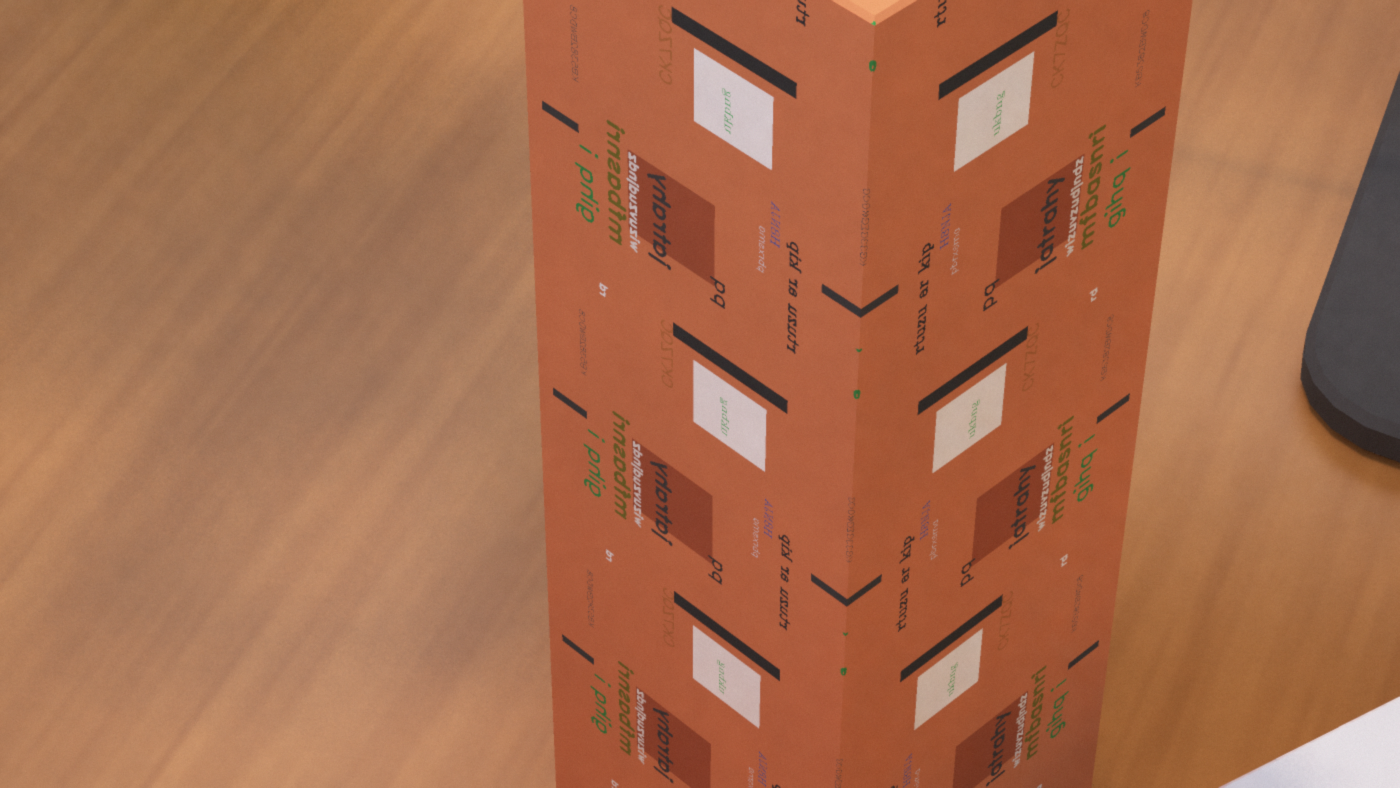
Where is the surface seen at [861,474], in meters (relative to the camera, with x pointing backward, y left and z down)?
(-0.473, -0.023, 0.012)

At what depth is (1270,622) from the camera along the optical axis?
2.082ft

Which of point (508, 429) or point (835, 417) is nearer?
point (835, 417)

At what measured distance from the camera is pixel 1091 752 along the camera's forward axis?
0.584m

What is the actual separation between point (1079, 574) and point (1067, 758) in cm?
4.9

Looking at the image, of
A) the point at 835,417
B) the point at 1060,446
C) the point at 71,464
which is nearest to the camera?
the point at 835,417

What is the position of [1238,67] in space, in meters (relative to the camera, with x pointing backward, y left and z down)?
(-0.765, -0.126, -0.076)

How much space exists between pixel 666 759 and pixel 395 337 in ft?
0.550

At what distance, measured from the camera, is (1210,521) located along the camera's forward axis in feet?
2.148

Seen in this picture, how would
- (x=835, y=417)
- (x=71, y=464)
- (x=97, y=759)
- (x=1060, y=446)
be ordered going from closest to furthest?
(x=835, y=417), (x=1060, y=446), (x=97, y=759), (x=71, y=464)

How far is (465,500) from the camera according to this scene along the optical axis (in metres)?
0.659

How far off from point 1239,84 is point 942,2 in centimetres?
34.8

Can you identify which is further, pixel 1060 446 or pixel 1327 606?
pixel 1327 606

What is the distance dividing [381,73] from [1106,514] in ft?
0.922

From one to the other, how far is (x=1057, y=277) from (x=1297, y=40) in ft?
1.010

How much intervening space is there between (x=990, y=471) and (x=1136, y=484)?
0.548 feet

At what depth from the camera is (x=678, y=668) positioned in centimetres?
53.8

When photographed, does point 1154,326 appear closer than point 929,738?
No

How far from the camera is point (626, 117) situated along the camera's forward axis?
469 millimetres

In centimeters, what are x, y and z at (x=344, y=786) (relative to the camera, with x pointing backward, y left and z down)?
(-60.3, 6.6, 7.2)

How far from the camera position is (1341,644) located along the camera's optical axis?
24.81 inches

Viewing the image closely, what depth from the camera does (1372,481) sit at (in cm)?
66.3

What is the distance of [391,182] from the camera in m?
0.733
